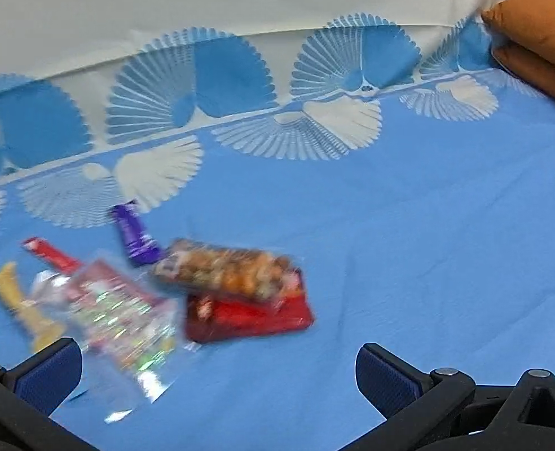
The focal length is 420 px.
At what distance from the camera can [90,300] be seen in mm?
359

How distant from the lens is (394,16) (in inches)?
27.09

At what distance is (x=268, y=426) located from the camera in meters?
0.29

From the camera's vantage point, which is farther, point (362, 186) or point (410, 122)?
point (410, 122)

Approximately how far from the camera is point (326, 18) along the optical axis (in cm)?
64.5

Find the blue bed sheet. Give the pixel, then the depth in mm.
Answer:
(448, 261), 406 mm

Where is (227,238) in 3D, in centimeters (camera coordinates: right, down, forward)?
(-5.3, 1.3, 44.6)

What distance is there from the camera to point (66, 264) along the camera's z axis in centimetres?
41.7

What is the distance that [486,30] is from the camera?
2.621ft

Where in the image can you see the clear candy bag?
(122, 317)

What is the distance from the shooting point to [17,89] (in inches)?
19.28

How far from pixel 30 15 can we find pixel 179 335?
1.562 ft

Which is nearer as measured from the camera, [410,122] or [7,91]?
[7,91]

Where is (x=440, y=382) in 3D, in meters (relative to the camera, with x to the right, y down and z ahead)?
(0.038, 0.035, 0.087)

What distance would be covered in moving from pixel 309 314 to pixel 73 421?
0.22 metres

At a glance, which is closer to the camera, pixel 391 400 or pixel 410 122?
pixel 391 400

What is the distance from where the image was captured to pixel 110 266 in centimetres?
40.2

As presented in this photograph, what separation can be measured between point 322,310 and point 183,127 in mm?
383

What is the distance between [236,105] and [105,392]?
475 millimetres
